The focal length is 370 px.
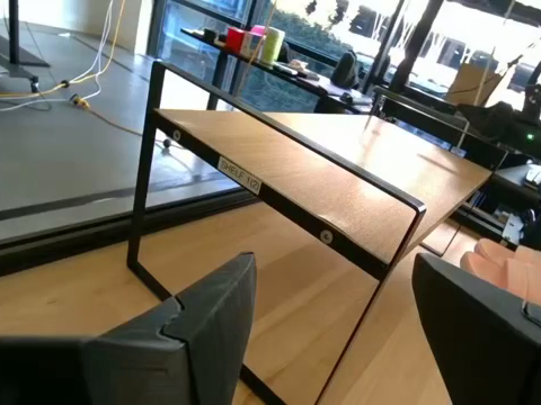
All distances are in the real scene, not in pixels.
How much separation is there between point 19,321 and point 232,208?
0.26 metres

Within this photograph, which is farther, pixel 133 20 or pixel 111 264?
pixel 133 20

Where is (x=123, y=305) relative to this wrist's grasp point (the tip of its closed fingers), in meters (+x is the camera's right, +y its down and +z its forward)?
(-0.130, 0.060, 0.179)

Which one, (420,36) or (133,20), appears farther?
(133,20)

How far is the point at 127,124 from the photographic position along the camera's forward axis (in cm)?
291.3

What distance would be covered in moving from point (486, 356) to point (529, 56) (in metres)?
1.20

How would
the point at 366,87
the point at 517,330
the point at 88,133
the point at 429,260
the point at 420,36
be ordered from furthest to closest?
the point at 366,87 > the point at 88,133 > the point at 420,36 > the point at 429,260 > the point at 517,330

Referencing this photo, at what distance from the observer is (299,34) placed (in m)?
3.63

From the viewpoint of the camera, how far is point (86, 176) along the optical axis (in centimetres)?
210.4

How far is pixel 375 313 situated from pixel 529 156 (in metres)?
0.47

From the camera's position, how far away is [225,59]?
9.470 ft

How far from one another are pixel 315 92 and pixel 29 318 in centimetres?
203.0

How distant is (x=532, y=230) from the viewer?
0.64 meters

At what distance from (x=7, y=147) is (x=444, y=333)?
8.329ft

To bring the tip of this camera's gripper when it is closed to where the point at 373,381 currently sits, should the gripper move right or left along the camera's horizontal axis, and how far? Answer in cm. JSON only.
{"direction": "right", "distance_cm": 6.8}

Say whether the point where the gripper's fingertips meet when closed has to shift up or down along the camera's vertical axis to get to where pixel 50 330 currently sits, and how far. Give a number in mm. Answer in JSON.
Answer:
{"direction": "down", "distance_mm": 66}

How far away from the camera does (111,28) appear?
469.4cm

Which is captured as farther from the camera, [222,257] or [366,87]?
[366,87]

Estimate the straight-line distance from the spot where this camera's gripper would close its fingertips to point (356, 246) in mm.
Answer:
23

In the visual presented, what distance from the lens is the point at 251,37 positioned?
242.6cm

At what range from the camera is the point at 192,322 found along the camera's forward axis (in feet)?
0.21

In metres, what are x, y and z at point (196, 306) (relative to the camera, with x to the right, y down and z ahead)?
(-0.014, 0.020, 0.071)

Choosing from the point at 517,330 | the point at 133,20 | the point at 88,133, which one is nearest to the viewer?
the point at 517,330

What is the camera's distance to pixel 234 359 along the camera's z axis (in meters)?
0.09

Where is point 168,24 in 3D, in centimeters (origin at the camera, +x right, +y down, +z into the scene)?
(-129.4, -228.0, 473.6)

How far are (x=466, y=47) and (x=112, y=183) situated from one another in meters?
1.85

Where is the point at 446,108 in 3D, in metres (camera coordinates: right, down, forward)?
(0.535, -0.285, 1.071)
